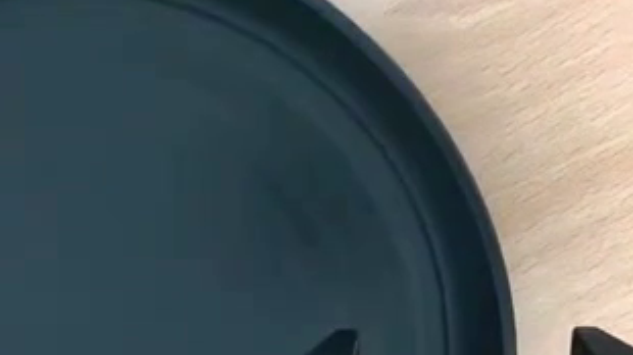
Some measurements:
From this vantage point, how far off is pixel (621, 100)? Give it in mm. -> 150
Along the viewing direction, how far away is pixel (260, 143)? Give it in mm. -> 156
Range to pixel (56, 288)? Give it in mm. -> 168
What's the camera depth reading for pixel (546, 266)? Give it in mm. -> 158
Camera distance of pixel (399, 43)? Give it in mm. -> 157
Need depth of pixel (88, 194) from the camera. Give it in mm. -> 164
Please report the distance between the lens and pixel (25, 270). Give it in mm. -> 169
